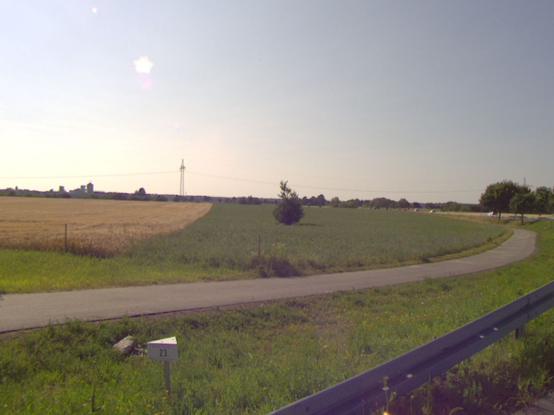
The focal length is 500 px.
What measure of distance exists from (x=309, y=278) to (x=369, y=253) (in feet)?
32.7

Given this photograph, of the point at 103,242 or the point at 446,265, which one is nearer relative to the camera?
the point at 103,242

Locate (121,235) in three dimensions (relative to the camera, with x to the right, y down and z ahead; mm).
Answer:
(-7720, 1362, 24113)

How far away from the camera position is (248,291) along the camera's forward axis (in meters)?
12.0

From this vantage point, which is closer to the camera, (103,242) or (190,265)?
(190,265)

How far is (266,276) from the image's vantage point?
15961 mm

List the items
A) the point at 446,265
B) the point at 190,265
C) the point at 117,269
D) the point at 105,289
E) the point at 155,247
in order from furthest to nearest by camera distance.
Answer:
1. the point at 446,265
2. the point at 155,247
3. the point at 190,265
4. the point at 117,269
5. the point at 105,289

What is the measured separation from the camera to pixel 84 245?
18595 millimetres

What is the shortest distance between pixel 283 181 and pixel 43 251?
6013 centimetres

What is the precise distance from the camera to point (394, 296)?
1319 centimetres

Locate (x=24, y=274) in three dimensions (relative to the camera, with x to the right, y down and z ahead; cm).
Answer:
(-685, 176, 1294)

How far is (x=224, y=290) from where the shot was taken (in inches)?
472

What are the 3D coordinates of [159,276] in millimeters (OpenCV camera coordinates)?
(-3312, 1868, 13753)

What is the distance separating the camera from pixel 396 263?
2355 centimetres

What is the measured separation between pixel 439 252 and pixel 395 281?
54.6ft

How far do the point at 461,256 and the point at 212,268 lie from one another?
65.2 feet

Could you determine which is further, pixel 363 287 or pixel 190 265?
pixel 190 265

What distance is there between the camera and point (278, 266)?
55.7 ft

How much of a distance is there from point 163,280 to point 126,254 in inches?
247

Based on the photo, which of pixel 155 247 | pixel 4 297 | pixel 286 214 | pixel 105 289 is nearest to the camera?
pixel 4 297

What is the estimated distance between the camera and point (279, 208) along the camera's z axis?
7661 centimetres

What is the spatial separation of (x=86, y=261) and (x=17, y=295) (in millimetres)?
7374

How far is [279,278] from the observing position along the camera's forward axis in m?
15.4
